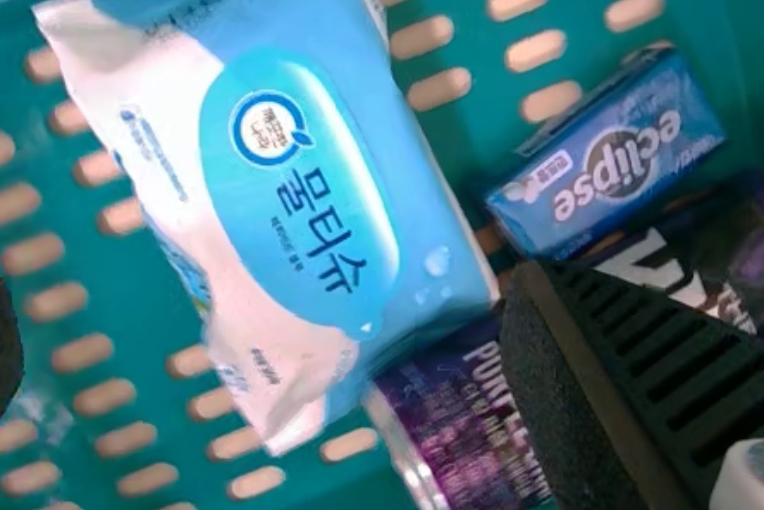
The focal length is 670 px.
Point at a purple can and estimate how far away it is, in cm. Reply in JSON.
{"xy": [472, 429], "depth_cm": 18.2}
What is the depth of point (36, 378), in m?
0.230
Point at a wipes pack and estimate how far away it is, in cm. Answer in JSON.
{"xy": [308, 207], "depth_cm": 18.2}
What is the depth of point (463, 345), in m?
0.198
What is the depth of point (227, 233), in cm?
17.8
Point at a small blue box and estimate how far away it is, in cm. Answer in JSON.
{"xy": [613, 155], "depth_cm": 20.8}
